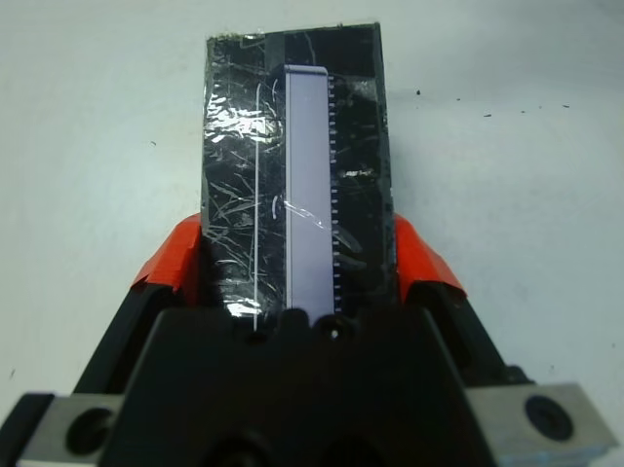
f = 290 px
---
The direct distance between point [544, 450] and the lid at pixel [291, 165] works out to 90 millimeters.
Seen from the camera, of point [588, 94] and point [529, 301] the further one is point [588, 94].
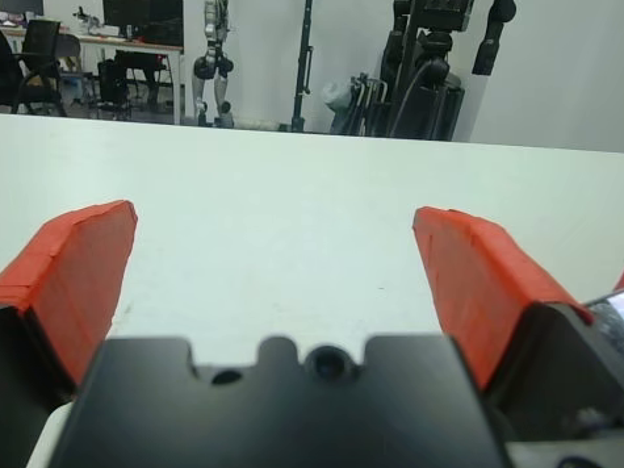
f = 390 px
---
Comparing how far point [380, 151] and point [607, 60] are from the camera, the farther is point [607, 60].
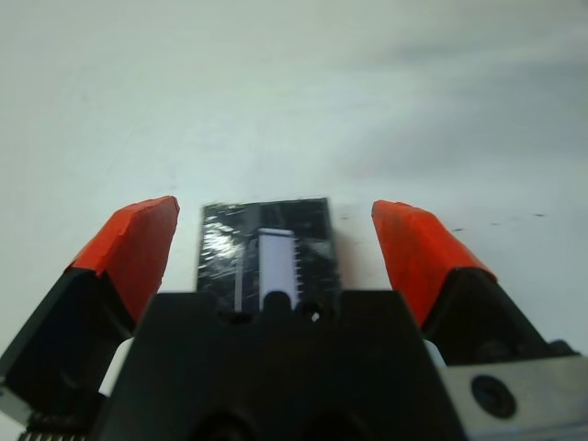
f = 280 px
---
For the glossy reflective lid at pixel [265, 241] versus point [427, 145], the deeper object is point [427, 145].
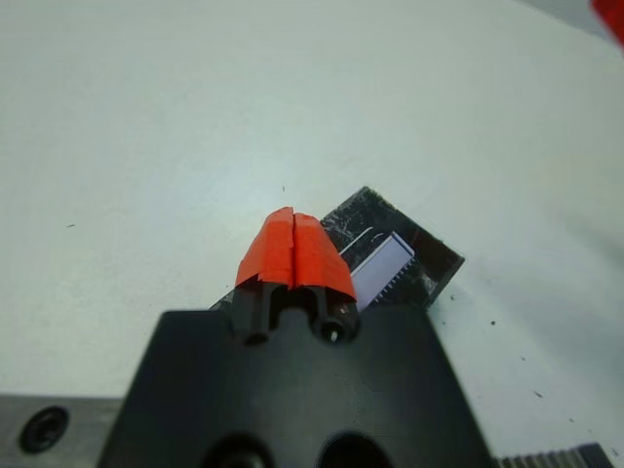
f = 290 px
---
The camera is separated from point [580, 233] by 181 millimeters.
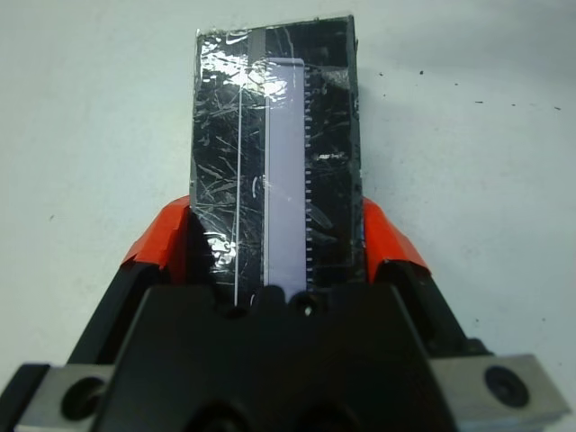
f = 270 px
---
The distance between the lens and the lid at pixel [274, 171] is 103 millimeters.
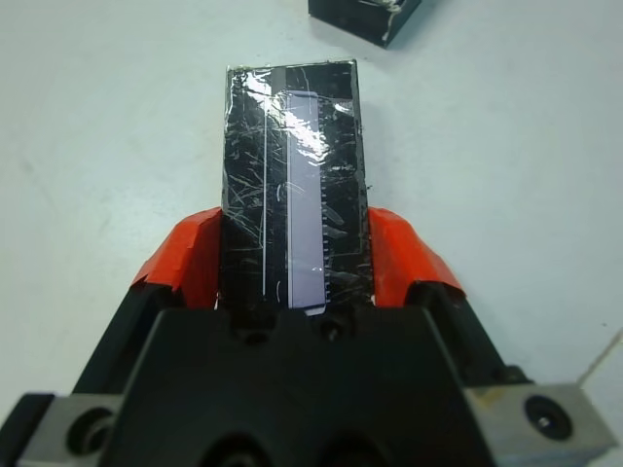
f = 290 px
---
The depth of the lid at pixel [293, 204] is 111 millimeters.
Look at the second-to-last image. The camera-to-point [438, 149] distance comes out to 145 millimeters.
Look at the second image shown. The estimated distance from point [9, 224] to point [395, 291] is 259 millimeters.
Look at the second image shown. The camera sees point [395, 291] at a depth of 249 millimeters.
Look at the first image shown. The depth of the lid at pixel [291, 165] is 99 millimeters.
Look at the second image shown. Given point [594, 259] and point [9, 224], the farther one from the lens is point [594, 259].
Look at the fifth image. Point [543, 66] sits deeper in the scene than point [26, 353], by 23 millimeters.
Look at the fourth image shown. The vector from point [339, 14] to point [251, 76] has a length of 145 millimeters.
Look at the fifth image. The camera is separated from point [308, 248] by 97 millimeters.
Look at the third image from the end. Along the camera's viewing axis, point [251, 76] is 199 millimeters out.
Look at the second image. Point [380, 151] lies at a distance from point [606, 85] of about 2546 millimeters.
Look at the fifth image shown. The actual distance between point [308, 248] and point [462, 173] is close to 102 millimeters.
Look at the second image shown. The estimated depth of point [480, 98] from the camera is 2365 millimeters.
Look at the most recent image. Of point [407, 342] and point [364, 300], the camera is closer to point [407, 342].
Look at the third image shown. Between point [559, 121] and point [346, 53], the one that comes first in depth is point [559, 121].
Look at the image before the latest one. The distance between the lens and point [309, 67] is 108 millimeters.
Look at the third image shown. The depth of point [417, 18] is 198 millimeters.
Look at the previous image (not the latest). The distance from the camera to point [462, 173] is 140 millimeters.
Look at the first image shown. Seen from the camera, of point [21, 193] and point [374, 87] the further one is point [21, 193].
